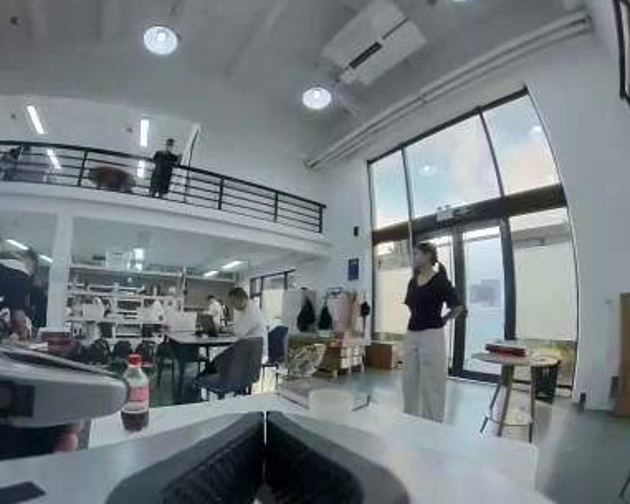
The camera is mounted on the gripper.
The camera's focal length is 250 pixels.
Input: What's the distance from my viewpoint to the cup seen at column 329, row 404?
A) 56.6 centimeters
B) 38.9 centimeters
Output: B) 38.9 centimeters
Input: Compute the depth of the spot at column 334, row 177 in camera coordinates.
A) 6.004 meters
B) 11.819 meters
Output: A) 6.004 meters
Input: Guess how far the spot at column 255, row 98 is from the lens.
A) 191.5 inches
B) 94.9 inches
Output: A) 191.5 inches
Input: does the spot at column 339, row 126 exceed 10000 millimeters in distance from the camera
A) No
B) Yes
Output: A) No
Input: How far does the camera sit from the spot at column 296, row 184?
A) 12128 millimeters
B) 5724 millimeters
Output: B) 5724 millimeters
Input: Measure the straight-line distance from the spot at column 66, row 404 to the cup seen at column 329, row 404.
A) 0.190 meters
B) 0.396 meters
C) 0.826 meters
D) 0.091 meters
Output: B) 0.396 meters
